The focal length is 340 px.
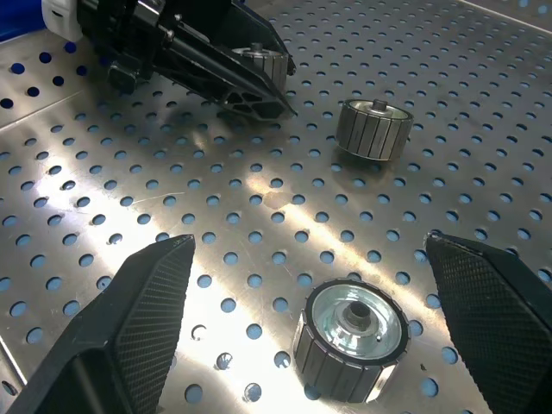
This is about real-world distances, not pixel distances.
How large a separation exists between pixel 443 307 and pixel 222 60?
0.479 ft

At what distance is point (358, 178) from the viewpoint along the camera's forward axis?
0.193m

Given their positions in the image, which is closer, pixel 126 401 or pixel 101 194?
pixel 126 401

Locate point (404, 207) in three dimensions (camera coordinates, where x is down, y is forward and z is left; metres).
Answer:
(0.002, 0.183, -0.073)

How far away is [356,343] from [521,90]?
25.3 centimetres

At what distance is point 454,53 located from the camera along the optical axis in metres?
0.282

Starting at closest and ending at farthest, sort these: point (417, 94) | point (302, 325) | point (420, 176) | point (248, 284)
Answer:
point (302, 325)
point (248, 284)
point (420, 176)
point (417, 94)

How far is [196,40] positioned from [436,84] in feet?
0.610

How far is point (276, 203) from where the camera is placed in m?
0.180

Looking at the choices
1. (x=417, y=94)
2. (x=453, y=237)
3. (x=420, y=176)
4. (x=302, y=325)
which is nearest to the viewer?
(x=453, y=237)

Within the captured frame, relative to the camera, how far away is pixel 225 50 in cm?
17.0

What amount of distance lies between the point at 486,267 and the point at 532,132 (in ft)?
0.682

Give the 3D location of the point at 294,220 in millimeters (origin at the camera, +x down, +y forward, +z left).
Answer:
(8, 174, -13)

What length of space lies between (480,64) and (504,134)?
0.281 feet

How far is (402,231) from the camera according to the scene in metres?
0.173

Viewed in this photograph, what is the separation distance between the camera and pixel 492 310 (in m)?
0.072

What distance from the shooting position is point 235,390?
126mm

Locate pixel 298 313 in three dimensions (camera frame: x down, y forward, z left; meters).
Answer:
(0.047, 0.145, -0.013)

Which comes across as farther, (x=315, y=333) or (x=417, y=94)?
(x=417, y=94)

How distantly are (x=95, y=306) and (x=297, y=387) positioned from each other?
9.1 cm

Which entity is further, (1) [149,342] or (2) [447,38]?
(2) [447,38]

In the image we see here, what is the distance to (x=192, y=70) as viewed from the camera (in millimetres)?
174

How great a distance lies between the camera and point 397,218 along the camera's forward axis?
178mm
